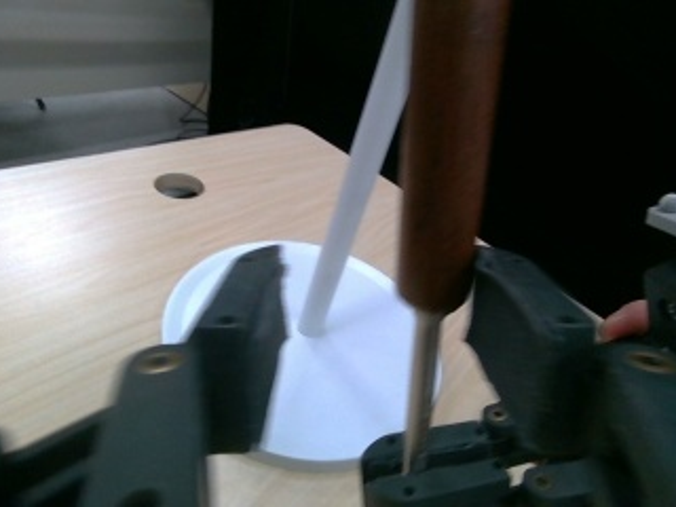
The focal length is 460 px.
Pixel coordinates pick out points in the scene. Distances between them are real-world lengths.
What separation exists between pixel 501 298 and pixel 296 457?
21.6 centimetres

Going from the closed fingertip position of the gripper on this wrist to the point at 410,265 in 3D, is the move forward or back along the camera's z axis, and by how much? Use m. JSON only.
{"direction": "back", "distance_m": 0.021}

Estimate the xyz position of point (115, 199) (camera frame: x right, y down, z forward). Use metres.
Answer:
(-0.206, -0.050, 0.422)

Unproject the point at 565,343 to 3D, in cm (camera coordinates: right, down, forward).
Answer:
(3.5, 1.4, 7.0)

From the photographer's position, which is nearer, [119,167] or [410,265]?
[410,265]

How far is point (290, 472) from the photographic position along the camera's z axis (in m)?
0.267

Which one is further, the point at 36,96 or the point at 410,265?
the point at 36,96

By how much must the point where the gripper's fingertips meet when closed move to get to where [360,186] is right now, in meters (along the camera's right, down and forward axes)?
(0.004, -0.046, 0.153)

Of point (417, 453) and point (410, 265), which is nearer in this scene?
point (410, 265)

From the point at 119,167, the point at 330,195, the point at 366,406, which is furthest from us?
the point at 330,195

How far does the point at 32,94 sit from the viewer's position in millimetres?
1351

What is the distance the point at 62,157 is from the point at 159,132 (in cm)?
40.2

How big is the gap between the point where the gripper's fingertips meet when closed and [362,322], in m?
0.255

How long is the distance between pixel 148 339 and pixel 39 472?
0.267 metres

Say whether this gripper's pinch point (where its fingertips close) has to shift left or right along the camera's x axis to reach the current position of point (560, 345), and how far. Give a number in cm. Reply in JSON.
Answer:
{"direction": "right", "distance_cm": 2.5}

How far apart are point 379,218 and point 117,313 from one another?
28.9 cm

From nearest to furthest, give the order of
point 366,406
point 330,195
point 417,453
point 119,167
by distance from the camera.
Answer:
point 417,453 < point 366,406 < point 119,167 < point 330,195

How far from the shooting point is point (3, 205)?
0.379 meters

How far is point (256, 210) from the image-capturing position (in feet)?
1.535

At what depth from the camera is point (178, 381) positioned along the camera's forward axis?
0.212ft

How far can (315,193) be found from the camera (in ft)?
1.714

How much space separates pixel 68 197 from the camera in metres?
0.408

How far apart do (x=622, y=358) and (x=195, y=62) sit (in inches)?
76.57

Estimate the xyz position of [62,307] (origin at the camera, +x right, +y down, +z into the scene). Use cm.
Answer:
(-19.1, 3.7, 31.5)

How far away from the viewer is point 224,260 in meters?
0.378

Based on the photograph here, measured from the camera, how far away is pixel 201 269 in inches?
14.30

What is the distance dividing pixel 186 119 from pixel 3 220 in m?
1.719
